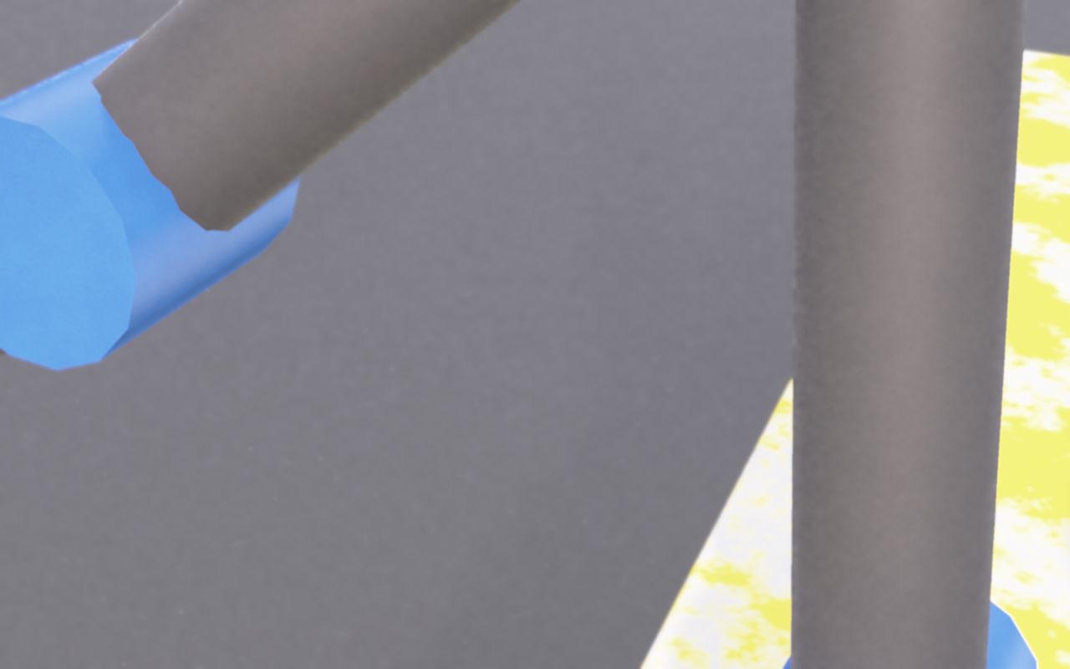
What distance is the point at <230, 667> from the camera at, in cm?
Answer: 211.8 cm.
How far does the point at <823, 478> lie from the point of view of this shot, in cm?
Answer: 51.5 cm.
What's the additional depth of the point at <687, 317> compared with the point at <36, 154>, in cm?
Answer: 239.9 cm.
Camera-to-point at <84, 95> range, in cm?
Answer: 51.8 cm.
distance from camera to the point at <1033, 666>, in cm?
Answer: 58.1 cm.
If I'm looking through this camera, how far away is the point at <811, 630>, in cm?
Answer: 53.9 cm.
